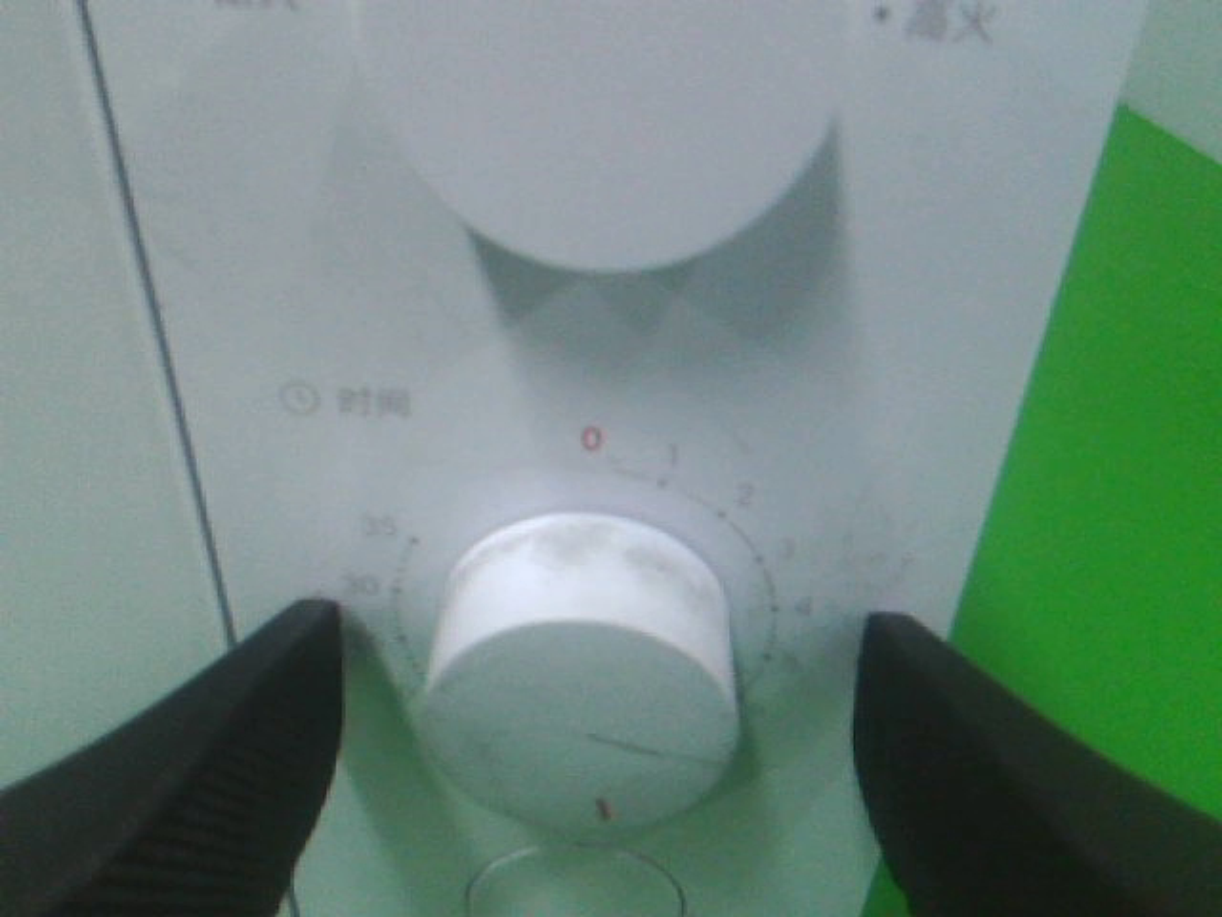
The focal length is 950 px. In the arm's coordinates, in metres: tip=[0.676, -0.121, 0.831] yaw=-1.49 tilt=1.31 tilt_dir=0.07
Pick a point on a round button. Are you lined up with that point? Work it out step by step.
Round button: pixel (575, 889)
Going straight down, the gripper lands at: (613, 671)
Gap right in the image: about -0.003 m
Gap up in the image: about 0.001 m
Image right, in the arm's axes = (cos(yaw), sin(yaw)) = (cos(-1.49), sin(-1.49)) = (0.081, -0.997)
Image up, in the arm's axes = (-sin(yaw), cos(yaw)) = (0.997, 0.081)
Move = gap right * image right + gap up * image up = -0.003 * (0.081, -0.997) + 0.001 * (0.997, 0.081) = (0.001, 0.003) m
Goal = tip + move = (0.676, -0.121) + (0.001, 0.003) = (0.677, -0.118) m
Distance to move = sqrt(0.001^2 + 0.003^2) = 0.003 m
Lined up (within 0.02 m)? 0.003 < 0.02, so yes
